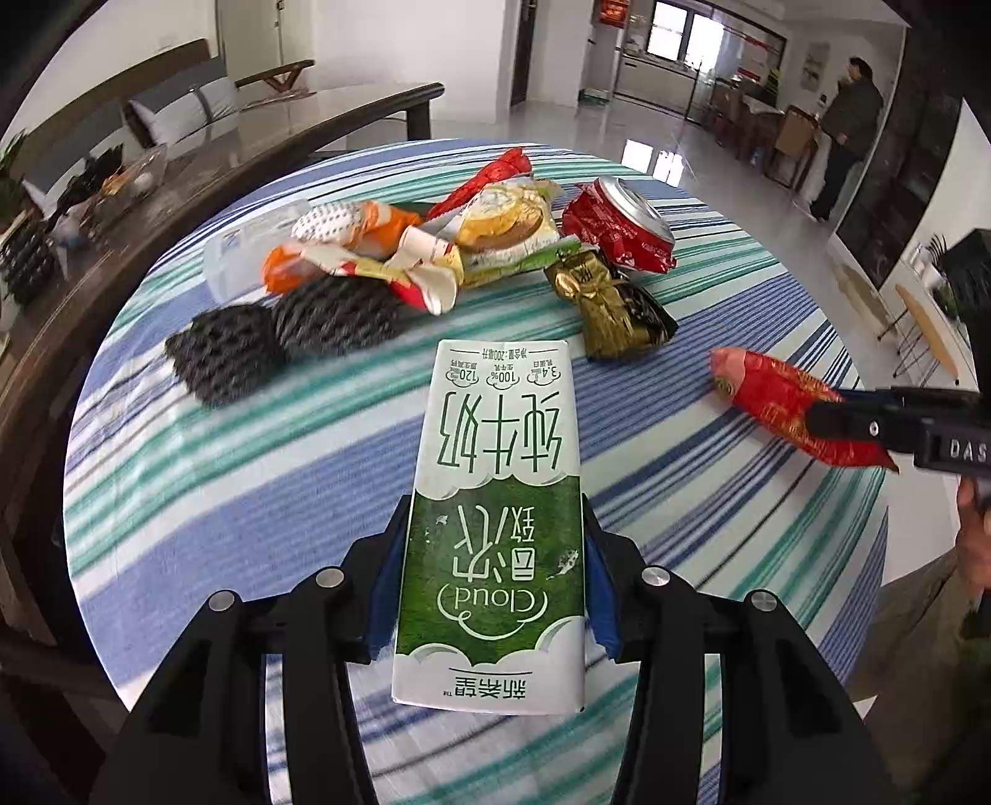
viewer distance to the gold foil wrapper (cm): 19.2
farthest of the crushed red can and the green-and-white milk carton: crushed red can
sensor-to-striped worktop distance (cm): 14.0
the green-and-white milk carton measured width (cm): 4.8
